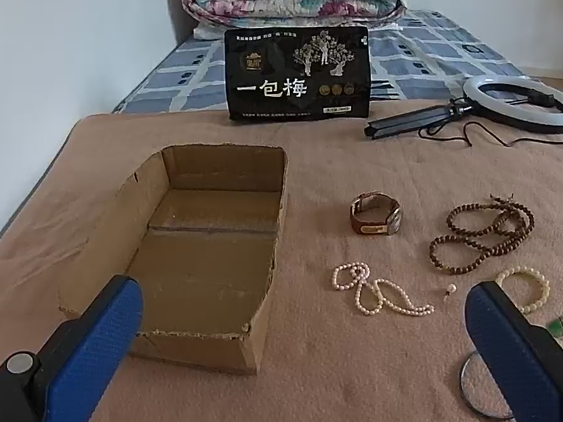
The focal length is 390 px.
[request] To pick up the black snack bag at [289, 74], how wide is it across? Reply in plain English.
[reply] About 6.0 inches.
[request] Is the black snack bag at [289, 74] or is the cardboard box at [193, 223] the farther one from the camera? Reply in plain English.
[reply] The more distant is the black snack bag.
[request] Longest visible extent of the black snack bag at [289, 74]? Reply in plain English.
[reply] Estimated 9.3 inches.
